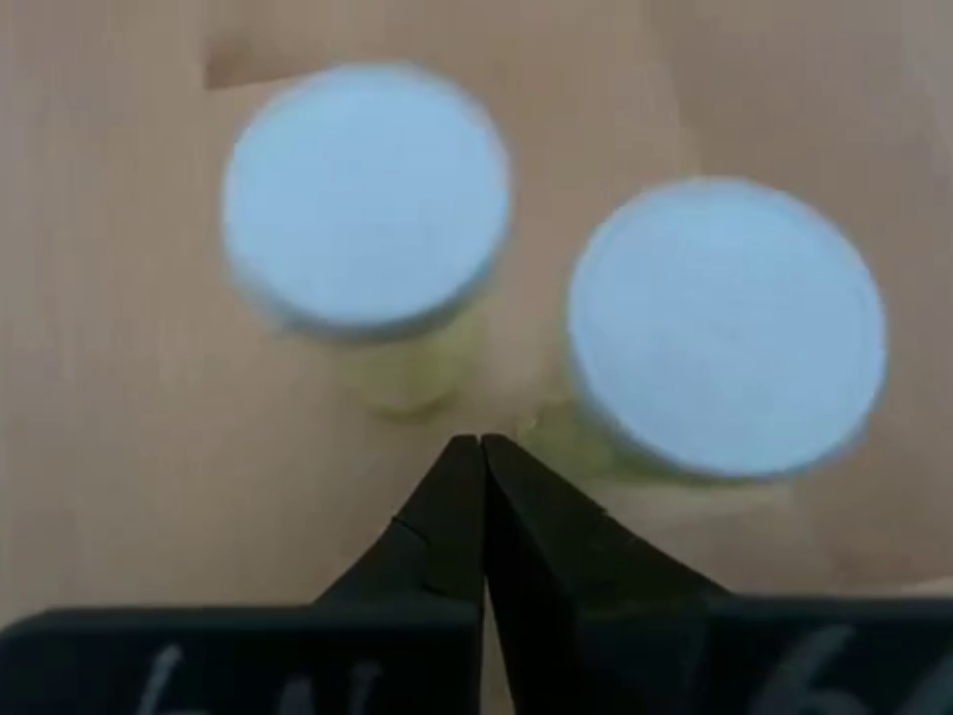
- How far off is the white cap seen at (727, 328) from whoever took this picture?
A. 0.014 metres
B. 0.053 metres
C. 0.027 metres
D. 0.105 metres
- B
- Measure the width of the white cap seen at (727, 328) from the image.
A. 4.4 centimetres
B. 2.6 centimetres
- B
